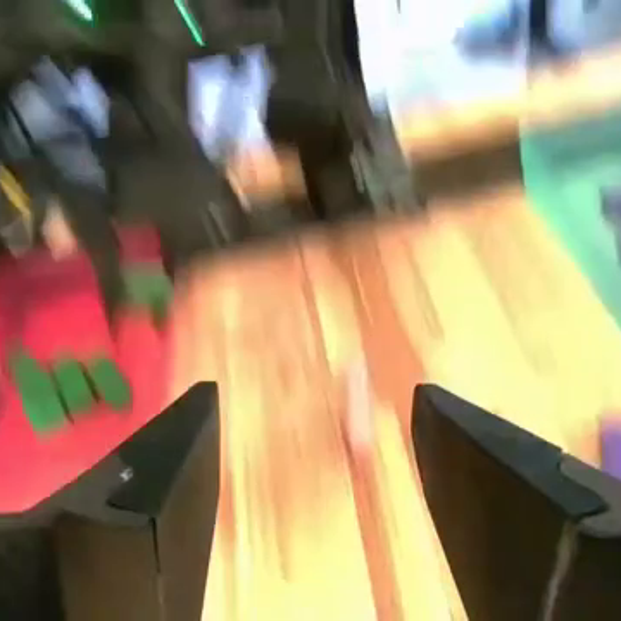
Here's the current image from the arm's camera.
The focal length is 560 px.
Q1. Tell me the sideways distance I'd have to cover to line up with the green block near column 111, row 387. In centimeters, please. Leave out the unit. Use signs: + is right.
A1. -16

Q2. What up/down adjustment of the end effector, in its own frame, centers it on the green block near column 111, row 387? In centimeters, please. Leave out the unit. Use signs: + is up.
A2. -18

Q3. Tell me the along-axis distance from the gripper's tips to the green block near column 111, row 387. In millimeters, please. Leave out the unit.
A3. 349

